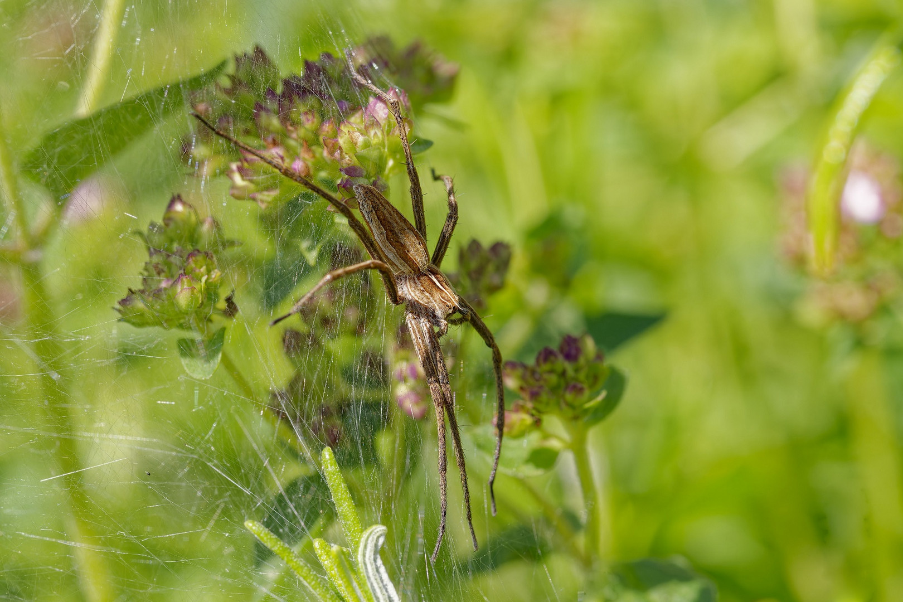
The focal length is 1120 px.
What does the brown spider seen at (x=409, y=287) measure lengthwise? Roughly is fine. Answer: A ruler laid along the brown spider seen at (x=409, y=287) would read about 4 cm.
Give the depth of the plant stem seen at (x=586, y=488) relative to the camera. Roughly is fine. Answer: The picture puts the plant stem seen at (x=586, y=488) at a depth of 10 cm.
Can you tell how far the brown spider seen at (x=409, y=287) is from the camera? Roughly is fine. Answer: In this image, the depth of the brown spider seen at (x=409, y=287) is roughly 9 cm.
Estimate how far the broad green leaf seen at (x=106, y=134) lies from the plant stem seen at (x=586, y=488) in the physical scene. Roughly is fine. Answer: The Euclidean distance from the plant stem seen at (x=586, y=488) to the broad green leaf seen at (x=106, y=134) measures 5 cm.
